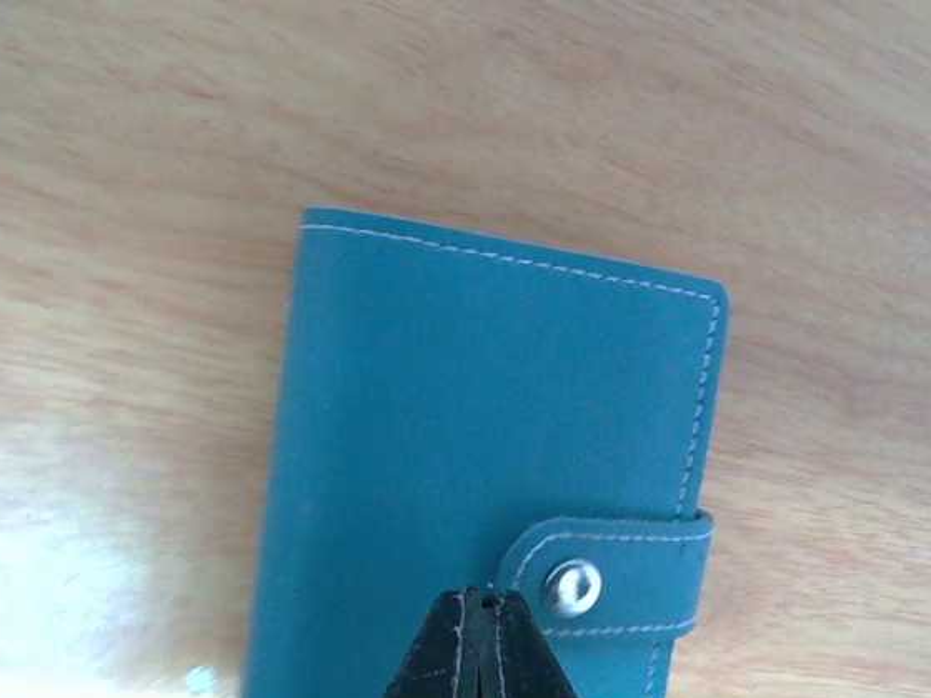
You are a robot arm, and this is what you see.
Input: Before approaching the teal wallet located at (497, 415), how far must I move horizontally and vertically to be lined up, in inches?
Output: To line the gripper up with the teal wallet located at (497, 415), it should move 0.1 inches to the right and 0.9 inches up.
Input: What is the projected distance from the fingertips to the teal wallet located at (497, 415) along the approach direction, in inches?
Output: The teal wallet located at (497, 415) lies ahead of the gripper tips, along the gripper axis, by 0.9 inches.
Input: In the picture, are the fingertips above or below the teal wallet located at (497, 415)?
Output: The fingertips appear below the teal wallet located at (497, 415) in the picture.
